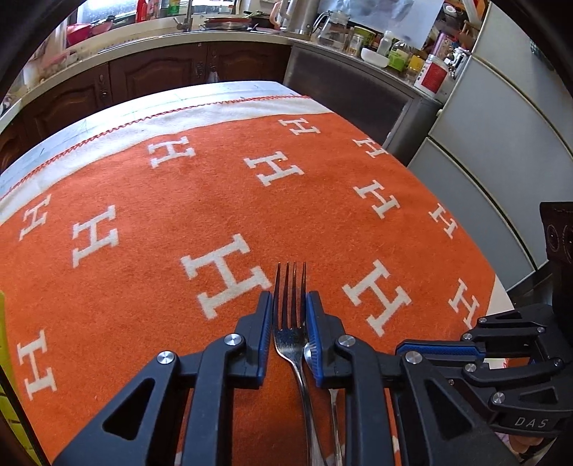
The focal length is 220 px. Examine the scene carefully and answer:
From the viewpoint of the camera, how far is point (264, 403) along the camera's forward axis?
95 millimetres

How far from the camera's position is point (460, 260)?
198 millimetres

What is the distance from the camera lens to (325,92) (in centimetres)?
68.9

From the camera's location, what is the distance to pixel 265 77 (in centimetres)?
77.3

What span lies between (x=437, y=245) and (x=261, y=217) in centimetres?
18.7

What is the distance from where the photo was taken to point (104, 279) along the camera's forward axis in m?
0.109

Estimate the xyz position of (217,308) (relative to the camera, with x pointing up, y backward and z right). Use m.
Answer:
(-0.038, -0.121, -0.039)

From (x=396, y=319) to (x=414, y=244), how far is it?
0.286 ft

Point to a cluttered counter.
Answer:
[362, 47]

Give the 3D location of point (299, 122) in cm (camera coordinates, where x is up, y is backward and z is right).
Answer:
(17.0, -27.8, 2.1)

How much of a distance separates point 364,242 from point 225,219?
112 mm

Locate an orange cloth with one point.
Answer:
[179,201]

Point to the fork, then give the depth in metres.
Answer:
(294, 323), 0.124 metres

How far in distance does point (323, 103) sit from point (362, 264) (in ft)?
2.611

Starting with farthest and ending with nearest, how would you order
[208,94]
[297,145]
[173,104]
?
1. [208,94]
2. [173,104]
3. [297,145]

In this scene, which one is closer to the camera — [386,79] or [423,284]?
[423,284]

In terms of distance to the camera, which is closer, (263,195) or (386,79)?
(263,195)

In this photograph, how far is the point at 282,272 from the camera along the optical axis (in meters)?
0.143

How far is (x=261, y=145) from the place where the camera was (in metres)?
0.223

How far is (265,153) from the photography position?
0.216m
